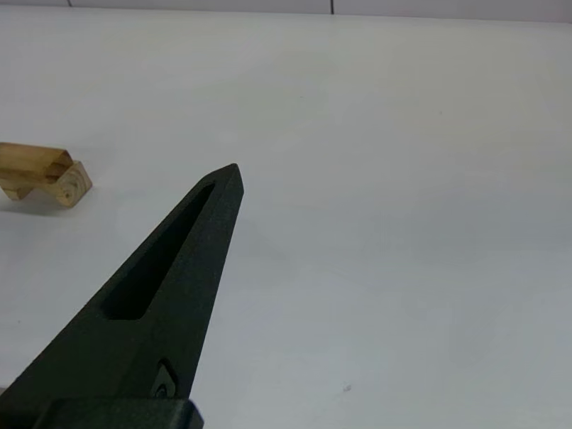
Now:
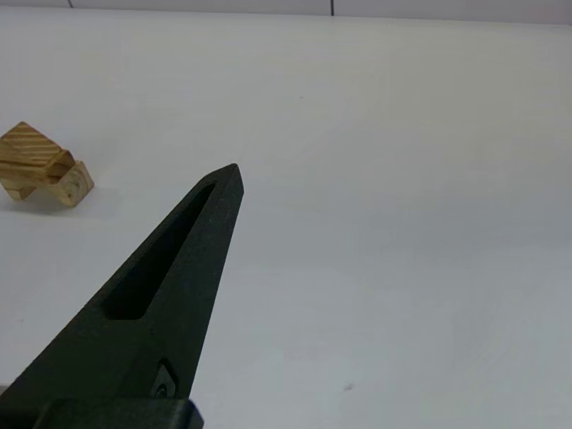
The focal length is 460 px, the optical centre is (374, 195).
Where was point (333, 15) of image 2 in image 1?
[332, 14]
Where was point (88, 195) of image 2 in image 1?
[86, 195]
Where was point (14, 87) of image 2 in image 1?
[13, 87]
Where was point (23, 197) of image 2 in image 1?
[21, 198]
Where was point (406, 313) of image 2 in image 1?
[405, 314]
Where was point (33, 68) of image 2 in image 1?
[31, 67]
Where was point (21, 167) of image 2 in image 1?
[19, 167]
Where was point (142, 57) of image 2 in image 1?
[141, 56]
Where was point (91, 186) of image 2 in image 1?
[89, 186]
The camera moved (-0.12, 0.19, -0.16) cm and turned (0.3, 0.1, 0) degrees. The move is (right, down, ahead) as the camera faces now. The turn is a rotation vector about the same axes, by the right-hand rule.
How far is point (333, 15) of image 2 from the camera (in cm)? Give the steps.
Same point in image 1: (332, 14)
Lens distortion: small
Without the rotation = (332, 14) rotated by (-0.3, -0.1, 0) degrees = (331, 17)
Parallax in x = 331 - 333 = -2 px, too small to triangulate
Estimated depth ≈ 67.6 cm
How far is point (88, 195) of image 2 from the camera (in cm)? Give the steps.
Same point in image 1: (86, 195)
Lens distortion: small
Without the rotation = (86, 195) rotated by (-0.3, -0.1, 0) degrees = (85, 197)
Parallax in x = 85 - 88 = -3 px, too small to triangulate
Estimated depth ≈ 39.0 cm
